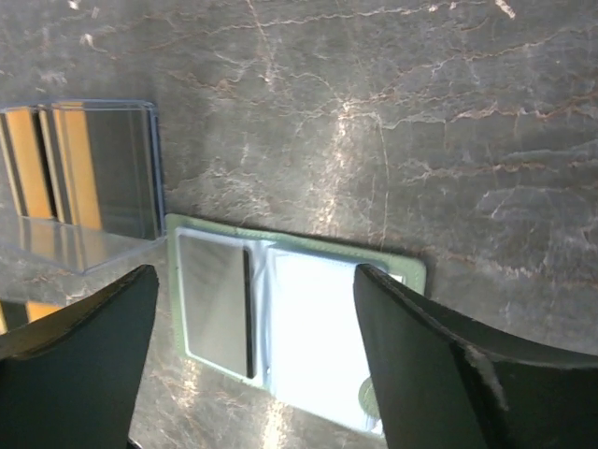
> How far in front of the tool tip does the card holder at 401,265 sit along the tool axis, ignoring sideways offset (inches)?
0.8 inches.
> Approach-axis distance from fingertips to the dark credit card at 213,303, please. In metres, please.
0.038 metres.
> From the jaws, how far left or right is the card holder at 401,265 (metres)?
0.066 metres to the right.
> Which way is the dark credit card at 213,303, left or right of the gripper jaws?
Left.
